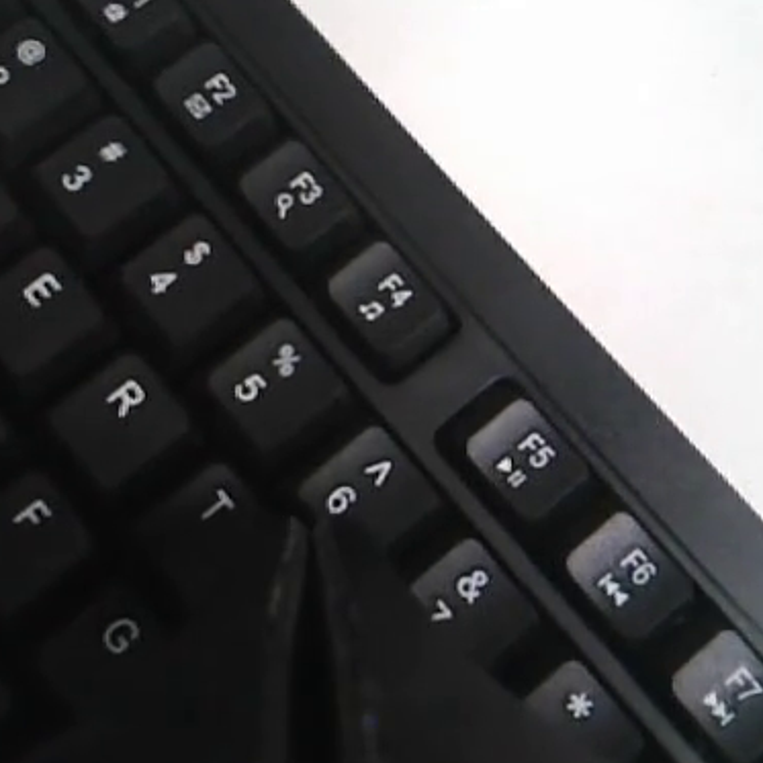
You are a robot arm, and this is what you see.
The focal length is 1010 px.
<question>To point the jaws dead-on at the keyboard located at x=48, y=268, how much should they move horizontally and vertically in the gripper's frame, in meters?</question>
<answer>Left 0.035 m, then up 0.037 m.</answer>
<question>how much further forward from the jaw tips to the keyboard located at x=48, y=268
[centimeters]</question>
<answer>Around 3.2 cm.</answer>
